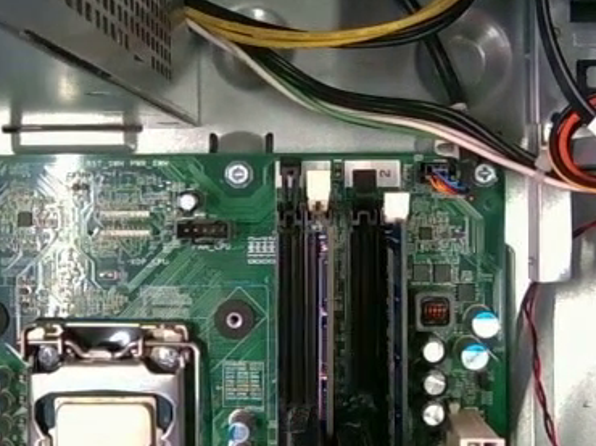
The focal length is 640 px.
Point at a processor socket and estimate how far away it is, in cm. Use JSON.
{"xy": [113, 384], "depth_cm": 18.5}
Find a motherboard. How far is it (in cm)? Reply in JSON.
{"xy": [20, 340], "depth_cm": 19.0}
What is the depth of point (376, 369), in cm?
17.6
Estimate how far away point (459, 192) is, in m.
0.19
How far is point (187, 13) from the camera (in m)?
0.18
